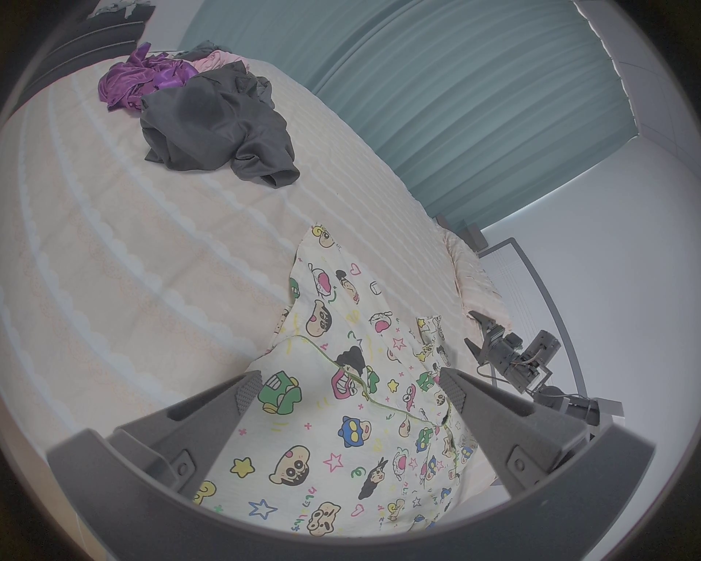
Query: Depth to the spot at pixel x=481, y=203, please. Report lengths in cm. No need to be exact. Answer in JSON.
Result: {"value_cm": 134}
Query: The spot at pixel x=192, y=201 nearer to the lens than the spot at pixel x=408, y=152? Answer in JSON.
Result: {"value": true}
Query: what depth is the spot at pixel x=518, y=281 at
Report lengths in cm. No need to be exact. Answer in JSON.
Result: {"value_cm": 95}
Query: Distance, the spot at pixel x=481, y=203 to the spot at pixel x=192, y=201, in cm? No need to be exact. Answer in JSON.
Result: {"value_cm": 184}
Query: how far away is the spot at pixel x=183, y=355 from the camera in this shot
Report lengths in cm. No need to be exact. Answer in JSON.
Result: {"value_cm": 13}
